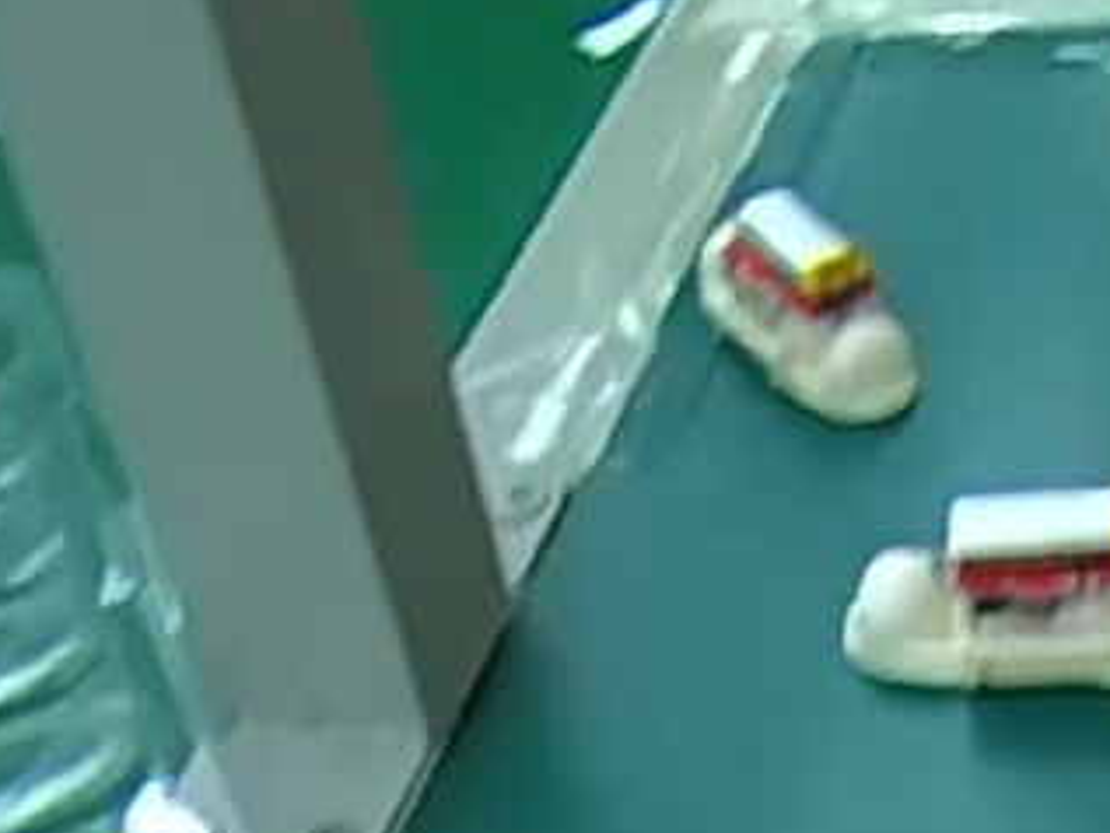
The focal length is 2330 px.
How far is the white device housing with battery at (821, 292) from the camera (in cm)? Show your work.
Endpoints: (722, 220), (909, 409)
Physical span ≈ 5.2 cm
Span in pixels = √((909 − 722)² + (409 − 220)²) = 266 px
Distance = focal length × physical span / span in pixels = 2330 × 5.2 / 266 = 45.5 cm
